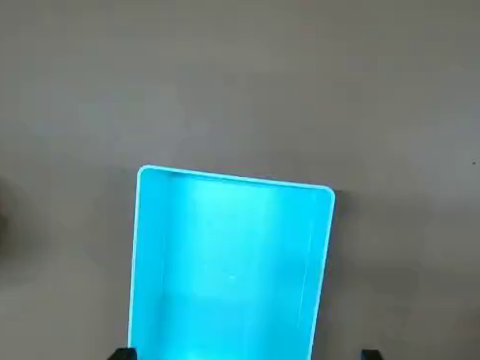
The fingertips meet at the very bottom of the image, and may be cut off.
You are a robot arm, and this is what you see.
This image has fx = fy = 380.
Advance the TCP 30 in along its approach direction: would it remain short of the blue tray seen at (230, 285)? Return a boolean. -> false
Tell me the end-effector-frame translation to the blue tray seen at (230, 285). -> left 2.4 in, then down 3.3 in, then forward 16.3 in
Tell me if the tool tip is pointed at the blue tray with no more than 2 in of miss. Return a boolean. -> false
